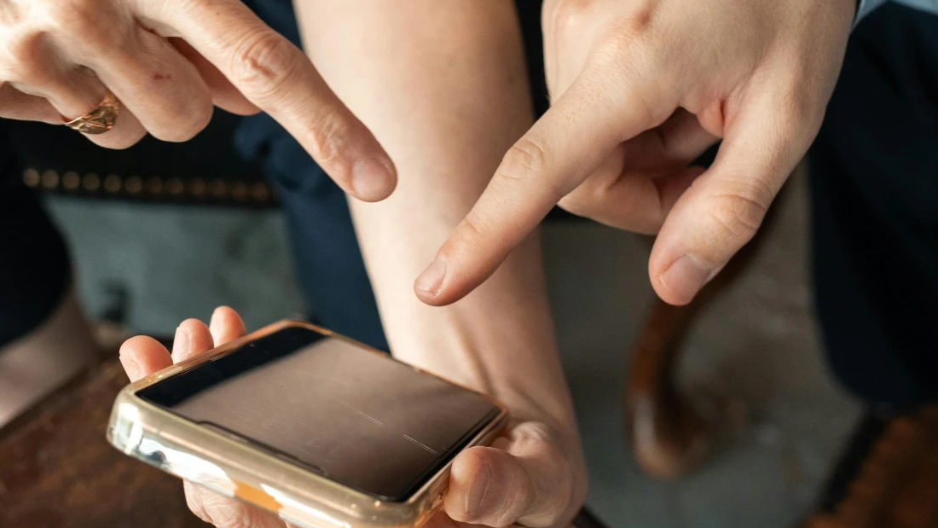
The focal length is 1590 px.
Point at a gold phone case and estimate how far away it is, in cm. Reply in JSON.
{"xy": [269, 466], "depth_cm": 54.4}
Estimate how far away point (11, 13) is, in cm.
58.3
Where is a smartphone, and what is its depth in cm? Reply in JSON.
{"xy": [309, 430], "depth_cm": 56.8}
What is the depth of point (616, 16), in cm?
60.0
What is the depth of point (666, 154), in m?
0.662
